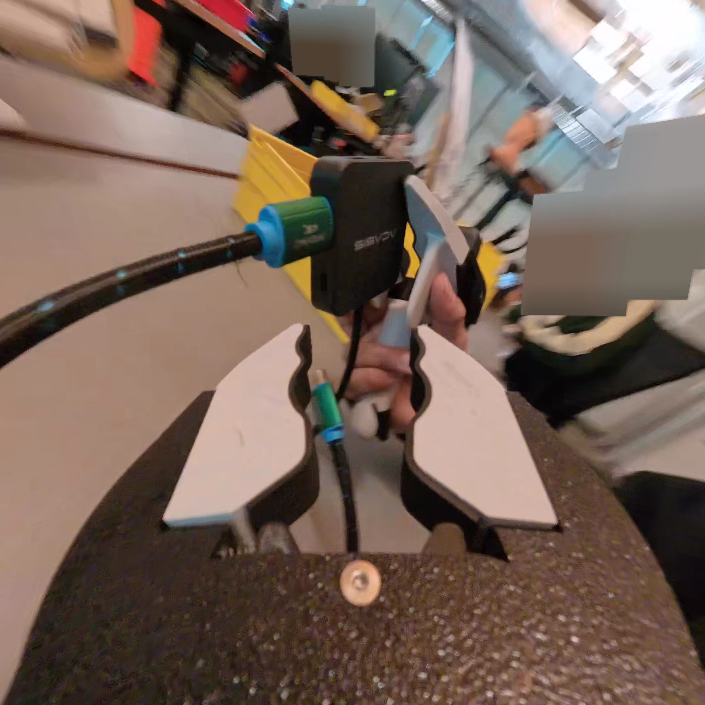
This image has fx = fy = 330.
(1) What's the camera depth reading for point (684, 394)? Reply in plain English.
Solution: In this image, the depth of point (684, 394) is roughly 9.5 feet.
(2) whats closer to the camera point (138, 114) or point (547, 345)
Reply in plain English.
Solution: In the depth comparison of point (138, 114) and point (547, 345), the closer one is point (138, 114).
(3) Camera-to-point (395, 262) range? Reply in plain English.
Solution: Seen from the camera, point (395, 262) lies at a depth of 0.6 feet.
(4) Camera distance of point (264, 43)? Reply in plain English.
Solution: The z-distance from the camera to point (264, 43) is 11.6 feet.
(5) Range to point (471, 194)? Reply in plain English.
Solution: The image puts point (471, 194) at a depth of 13.8 feet.
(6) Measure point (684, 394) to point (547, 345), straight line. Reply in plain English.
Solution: A straight line from point (684, 394) to point (547, 345) would be 10.6 feet long.
